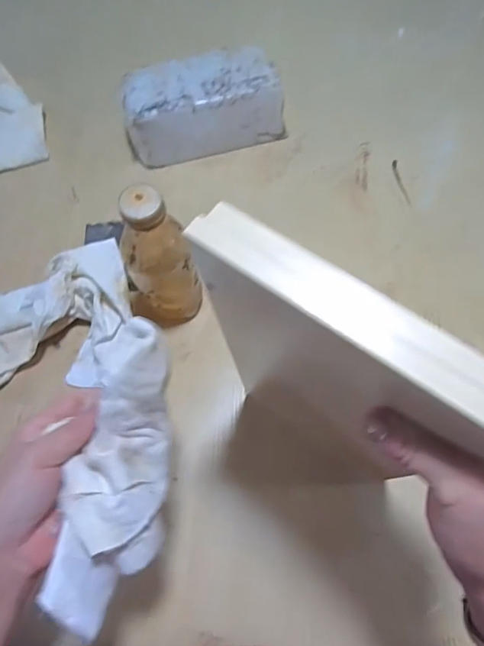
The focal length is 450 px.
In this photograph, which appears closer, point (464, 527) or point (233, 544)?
point (464, 527)

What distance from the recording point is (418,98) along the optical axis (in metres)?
0.722

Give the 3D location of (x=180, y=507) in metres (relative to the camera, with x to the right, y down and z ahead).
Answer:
(-0.066, 0.198, 0.484)

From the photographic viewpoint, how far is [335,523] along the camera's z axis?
1.545ft

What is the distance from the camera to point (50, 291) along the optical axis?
1.705ft

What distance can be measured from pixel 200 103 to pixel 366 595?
0.617 m

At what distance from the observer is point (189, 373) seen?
1.785 feet

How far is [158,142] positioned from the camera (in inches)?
25.19

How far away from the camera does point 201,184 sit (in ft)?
2.178

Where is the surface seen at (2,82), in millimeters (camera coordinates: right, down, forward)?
(-388, -389, 730)

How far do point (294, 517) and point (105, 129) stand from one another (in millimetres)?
627

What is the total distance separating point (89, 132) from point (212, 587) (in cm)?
66.2

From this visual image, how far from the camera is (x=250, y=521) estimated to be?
0.480 meters

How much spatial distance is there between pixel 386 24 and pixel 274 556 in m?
0.875

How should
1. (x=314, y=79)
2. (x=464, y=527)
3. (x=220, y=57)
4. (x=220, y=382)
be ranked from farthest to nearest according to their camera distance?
(x=314, y=79), (x=220, y=57), (x=220, y=382), (x=464, y=527)

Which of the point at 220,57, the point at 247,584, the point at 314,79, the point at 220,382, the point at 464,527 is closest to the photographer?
the point at 464,527

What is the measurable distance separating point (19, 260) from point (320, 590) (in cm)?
56.2

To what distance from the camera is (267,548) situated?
470mm

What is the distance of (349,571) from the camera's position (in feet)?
1.490

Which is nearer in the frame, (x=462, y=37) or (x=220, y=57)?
(x=220, y=57)

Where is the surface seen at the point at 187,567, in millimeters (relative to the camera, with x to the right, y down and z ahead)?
(-56, 252, 465)

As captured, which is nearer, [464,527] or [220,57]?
[464,527]

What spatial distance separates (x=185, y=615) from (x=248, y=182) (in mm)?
550
